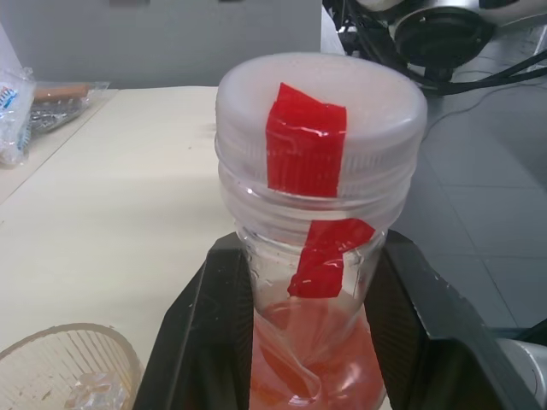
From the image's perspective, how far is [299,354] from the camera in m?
0.084

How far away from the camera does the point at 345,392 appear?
0.089 meters

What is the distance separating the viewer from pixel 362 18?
252mm

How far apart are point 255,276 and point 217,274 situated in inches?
0.40

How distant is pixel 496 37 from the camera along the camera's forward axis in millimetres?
231

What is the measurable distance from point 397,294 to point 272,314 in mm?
29

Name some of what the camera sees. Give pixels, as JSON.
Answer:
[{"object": "white cap", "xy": [320, 112]}]

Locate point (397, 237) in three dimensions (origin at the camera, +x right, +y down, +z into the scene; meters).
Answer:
(0.027, 0.007, 0.073)

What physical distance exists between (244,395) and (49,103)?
61.5 cm

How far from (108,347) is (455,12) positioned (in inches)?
11.10

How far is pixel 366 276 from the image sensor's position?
7.2cm

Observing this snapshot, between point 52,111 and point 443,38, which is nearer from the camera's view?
point 443,38

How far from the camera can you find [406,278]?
2.49 inches

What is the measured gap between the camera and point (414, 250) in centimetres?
6.9

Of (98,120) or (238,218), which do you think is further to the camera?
(98,120)

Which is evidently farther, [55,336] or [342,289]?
[55,336]

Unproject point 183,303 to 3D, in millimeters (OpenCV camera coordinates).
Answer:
(-17, 18, 63)

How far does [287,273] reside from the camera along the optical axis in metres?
0.068
